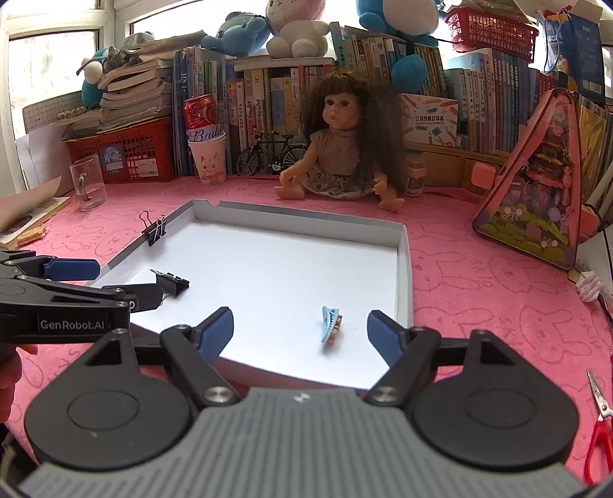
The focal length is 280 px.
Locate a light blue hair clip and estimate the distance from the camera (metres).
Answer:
(330, 324), 0.224 metres

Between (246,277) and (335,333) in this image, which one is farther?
(246,277)

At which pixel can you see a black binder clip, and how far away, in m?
[174, 284], 0.262 m

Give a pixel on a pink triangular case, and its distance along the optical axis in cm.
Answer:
(536, 199), 30.1 cm

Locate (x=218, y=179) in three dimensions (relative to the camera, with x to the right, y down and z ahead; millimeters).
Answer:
(-172, -130, 555)

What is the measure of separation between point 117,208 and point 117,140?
0.227m

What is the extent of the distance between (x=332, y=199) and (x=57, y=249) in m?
0.484

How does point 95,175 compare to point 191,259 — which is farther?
point 95,175

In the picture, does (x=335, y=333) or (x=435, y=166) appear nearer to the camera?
(x=335, y=333)

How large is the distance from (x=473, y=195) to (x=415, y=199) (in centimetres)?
12.9

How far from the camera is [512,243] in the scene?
0.340 metres

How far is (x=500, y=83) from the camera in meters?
0.414

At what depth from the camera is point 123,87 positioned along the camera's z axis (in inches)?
19.09

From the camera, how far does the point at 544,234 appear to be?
0.303 m

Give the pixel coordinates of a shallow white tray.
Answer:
(404, 268)

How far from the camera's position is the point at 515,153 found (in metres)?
0.312

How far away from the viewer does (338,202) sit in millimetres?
467

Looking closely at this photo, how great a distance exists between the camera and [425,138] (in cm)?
49.1

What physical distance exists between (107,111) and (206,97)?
297 millimetres

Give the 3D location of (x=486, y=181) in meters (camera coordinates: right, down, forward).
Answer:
(0.284, -0.097, 0.369)

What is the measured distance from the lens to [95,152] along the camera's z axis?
1.932 ft
